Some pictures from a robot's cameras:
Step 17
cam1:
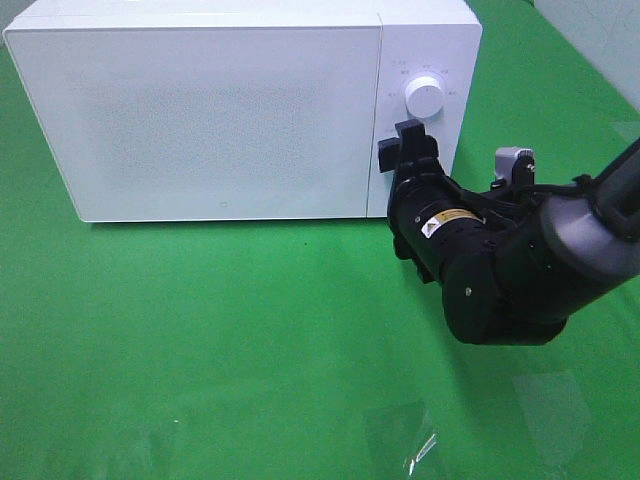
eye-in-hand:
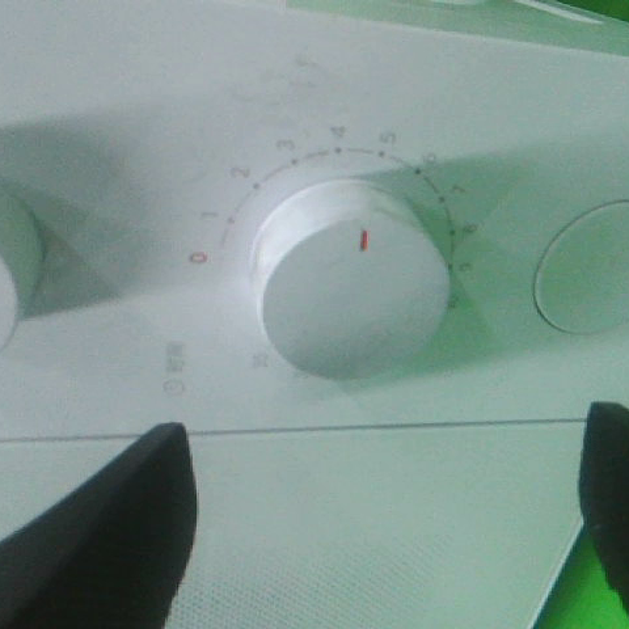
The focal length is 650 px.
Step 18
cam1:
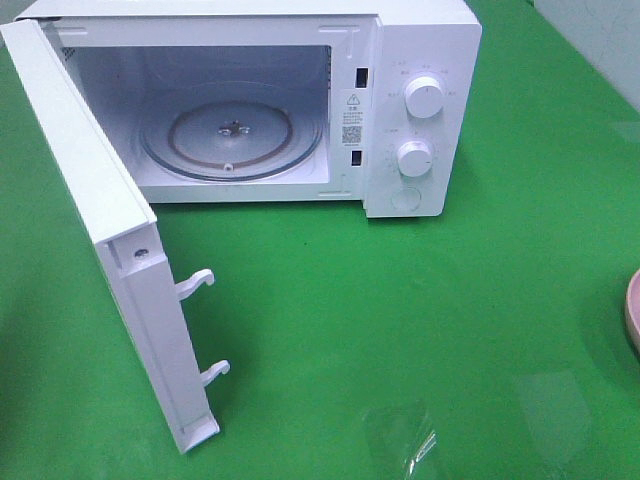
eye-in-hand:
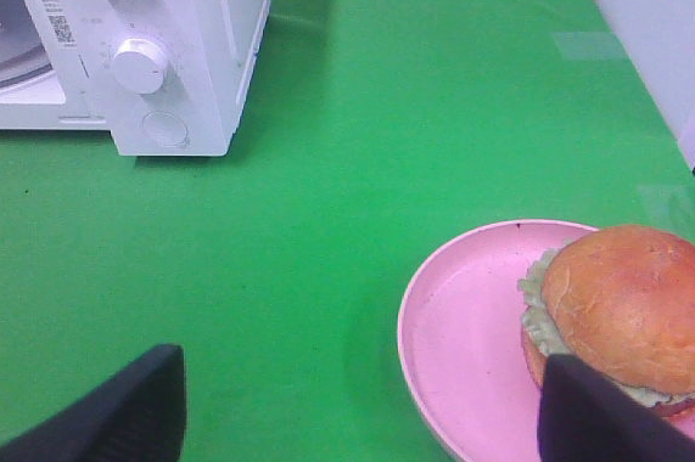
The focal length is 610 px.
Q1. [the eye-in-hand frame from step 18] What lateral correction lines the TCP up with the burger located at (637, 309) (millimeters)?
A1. Something like 143 mm to the right.

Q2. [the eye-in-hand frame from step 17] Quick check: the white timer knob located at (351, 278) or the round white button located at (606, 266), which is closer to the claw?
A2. The white timer knob is the closer one.

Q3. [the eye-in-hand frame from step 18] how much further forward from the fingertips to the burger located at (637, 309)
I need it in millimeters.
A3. 180 mm ahead.

